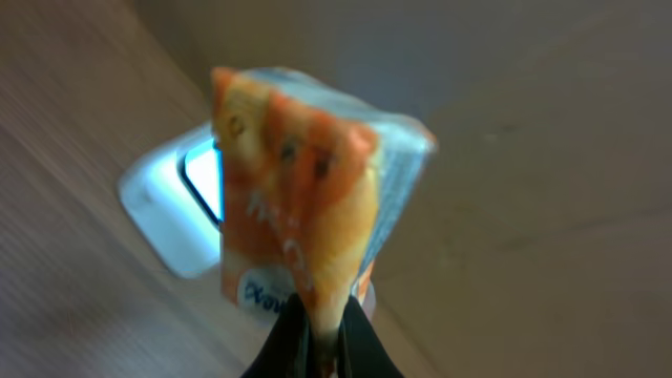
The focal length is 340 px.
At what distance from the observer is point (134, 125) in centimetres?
31.9

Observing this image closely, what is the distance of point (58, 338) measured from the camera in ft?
0.764

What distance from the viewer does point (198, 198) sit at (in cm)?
26.3

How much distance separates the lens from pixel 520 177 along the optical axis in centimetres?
27.3

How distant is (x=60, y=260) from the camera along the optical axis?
0.816 feet

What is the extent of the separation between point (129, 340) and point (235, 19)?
0.969 feet

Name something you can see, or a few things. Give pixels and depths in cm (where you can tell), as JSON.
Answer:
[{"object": "orange snack packet", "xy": [299, 179]}, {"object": "white barcode scanner", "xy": [173, 215], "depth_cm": 27.1}]

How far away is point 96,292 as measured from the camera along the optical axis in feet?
0.836

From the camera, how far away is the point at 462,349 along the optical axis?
43.3 cm

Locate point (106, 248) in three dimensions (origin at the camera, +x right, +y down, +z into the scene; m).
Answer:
(-0.180, 0.048, 0.269)

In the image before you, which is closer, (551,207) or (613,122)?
(613,122)

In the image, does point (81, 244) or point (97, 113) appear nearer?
point (81, 244)

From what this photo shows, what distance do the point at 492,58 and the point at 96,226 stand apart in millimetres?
326

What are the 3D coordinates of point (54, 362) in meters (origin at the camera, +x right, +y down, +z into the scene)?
(-0.188, 0.118, 0.228)

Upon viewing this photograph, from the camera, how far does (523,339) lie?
1.215 feet

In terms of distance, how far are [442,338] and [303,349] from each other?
0.430 meters

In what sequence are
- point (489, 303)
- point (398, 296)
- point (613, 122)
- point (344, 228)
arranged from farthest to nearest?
point (398, 296), point (489, 303), point (613, 122), point (344, 228)

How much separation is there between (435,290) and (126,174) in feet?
1.124
